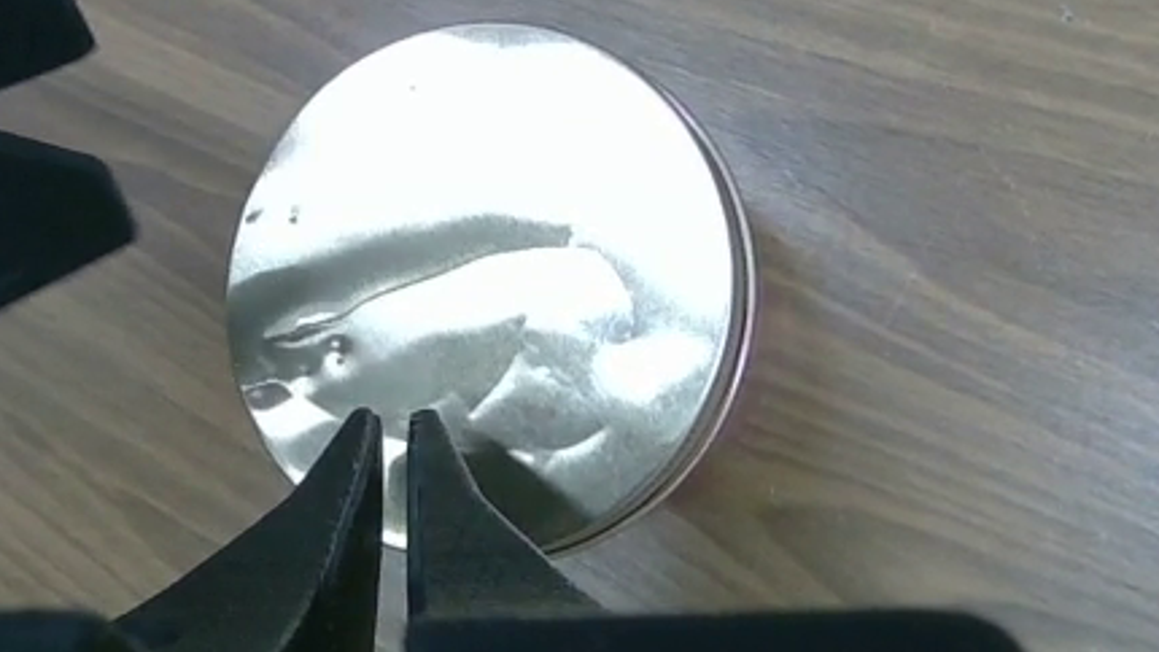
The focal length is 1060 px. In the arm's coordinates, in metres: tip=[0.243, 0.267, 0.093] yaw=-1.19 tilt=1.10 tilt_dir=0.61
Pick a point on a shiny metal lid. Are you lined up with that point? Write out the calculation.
Shiny metal lid: at (491, 235)
Spot straight below the gripper: (562, 453)
Gap right in the image ≈ 0.012 m (measured in the arm's xy plane; from this camera angle, the point appears left of the landing spot)
Gap up in the image ≈ 0.030 m
Image right, in the arm's axes = (cos(yaw), sin(yaw)) = (cos(-1.19), sin(-1.19)) = (0.372, -0.928)
Image up, in the arm's axes = (-sin(yaw), cos(yaw)) = (0.928, 0.372)
Move = gap right × image right + gap up × image up = 0.012 × (0.372, -0.928) + 0.030 × (0.928, 0.372) = (0.032, 0.000) m
Goal = tip + move = (0.243, 0.267) + (0.032, 0.000) = (0.275, 0.267) m
Length of the move = √(0.032² + 0.000²) = 0.032 m
Lined up (within 0.02 m)? 0.032 ≥ 0.02, so no
